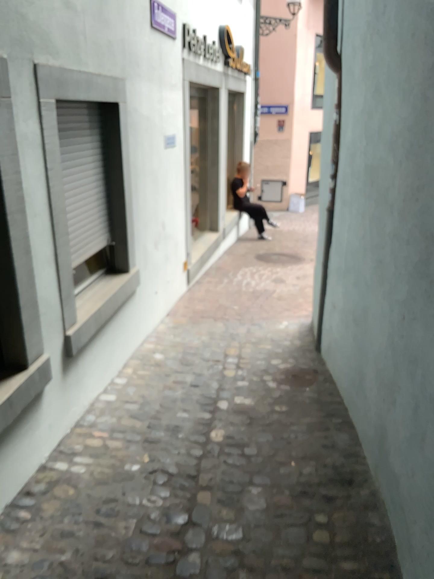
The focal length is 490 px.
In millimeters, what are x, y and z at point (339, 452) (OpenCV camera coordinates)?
(641, 882, 2529)

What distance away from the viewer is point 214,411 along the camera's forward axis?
2.96 meters

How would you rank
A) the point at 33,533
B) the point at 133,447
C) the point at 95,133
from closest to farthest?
the point at 33,533 → the point at 133,447 → the point at 95,133

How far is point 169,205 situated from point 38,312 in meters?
2.61

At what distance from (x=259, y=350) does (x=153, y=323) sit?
1.03 metres

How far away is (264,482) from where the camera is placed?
2328 millimetres

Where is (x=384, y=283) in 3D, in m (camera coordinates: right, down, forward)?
(0.75, 0.00, 2.16)

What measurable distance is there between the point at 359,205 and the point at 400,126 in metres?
0.72

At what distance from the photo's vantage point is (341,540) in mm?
1966

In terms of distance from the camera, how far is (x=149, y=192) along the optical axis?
13.3 feet

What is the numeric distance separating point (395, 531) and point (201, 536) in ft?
2.53

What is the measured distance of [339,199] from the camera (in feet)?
10.2

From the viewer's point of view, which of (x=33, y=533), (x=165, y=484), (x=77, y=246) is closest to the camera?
(x=33, y=533)

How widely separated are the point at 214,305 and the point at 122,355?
5.09 ft

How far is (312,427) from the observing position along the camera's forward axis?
2.77m

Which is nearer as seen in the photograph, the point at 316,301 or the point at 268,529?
the point at 268,529

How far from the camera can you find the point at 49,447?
2490 mm

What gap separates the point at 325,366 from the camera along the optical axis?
3.44m

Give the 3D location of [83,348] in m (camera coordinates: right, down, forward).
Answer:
(-0.78, 0.39, 2.87)

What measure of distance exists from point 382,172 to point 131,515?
6.11ft

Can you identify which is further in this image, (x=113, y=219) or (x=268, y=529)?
(x=113, y=219)

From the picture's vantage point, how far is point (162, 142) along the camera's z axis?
4.38m

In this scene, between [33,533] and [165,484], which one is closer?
[33,533]
